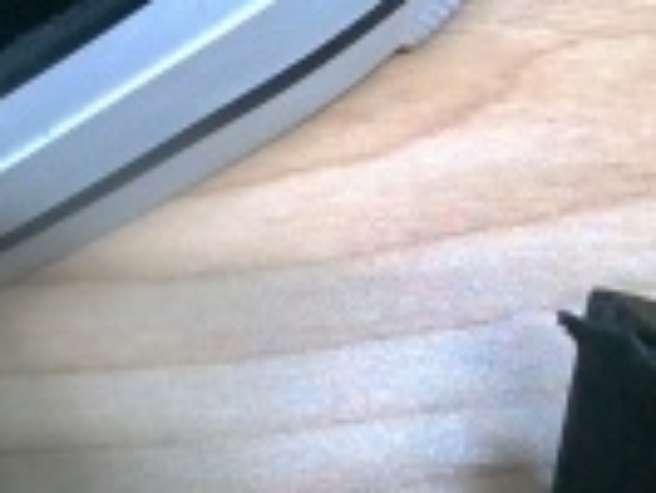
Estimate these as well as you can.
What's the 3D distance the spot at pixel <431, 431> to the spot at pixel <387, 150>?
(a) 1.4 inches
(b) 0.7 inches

a

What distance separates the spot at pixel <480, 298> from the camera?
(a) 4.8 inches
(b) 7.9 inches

a

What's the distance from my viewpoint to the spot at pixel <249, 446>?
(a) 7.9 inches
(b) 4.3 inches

b

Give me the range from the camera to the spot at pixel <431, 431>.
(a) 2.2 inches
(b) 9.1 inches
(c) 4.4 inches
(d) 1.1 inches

c

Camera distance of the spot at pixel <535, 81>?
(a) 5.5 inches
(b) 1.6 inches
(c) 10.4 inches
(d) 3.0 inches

a

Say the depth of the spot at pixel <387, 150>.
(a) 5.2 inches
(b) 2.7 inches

a

